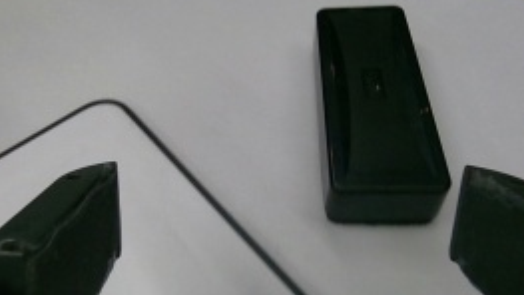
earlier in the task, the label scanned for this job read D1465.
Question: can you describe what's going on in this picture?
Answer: a glossy black rectangular block sits on a plain white or light grey surface. a thin black line with a rounded bend runs across the left side. two dark gripper fingers poke in from the left and right edges.

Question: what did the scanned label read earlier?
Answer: the label scanned earlier read D1465.

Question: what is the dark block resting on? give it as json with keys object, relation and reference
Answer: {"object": "black rectangular block", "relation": "on", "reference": "light grey surface"}

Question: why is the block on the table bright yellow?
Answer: it's not yellow, it's black

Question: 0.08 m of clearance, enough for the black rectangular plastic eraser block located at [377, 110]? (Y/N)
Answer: Y.

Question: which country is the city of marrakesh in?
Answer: morocco

